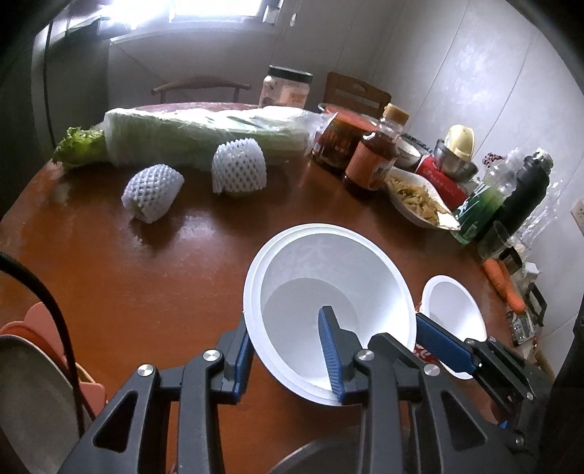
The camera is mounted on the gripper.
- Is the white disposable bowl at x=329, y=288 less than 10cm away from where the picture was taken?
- no
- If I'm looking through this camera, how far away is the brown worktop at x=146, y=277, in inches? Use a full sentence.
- The range from the camera to the brown worktop at x=146, y=277 is 6.6in.
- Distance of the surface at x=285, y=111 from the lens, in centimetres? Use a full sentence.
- In camera coordinates, the surface at x=285, y=111 has a depth of 27.2cm.
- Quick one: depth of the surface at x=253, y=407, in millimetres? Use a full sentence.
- The distance between the lens and the surface at x=253, y=407 is 133mm.
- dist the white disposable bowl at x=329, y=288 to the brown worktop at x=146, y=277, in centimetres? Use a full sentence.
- The distance of the white disposable bowl at x=329, y=288 from the brown worktop at x=146, y=277 is about 15.6cm.
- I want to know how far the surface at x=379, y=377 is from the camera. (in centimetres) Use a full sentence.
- The camera sees the surface at x=379, y=377 at a depth of 6.5cm.
